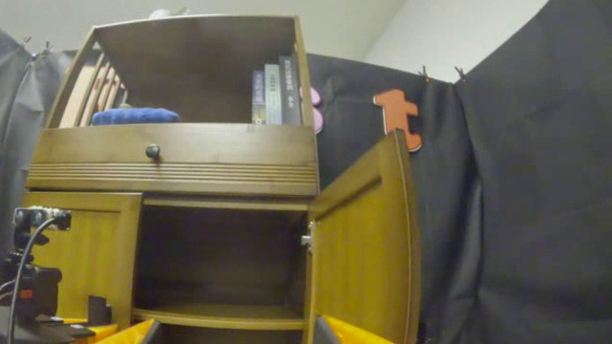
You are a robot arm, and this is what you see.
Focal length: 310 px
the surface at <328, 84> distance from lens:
113 centimetres.
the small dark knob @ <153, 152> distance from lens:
46 centimetres.
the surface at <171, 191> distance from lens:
45 centimetres.
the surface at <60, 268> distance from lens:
36 centimetres.
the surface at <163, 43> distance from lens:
74 centimetres.
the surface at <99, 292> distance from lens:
36 centimetres.
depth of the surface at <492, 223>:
93 centimetres.
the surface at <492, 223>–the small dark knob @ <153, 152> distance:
106 centimetres.
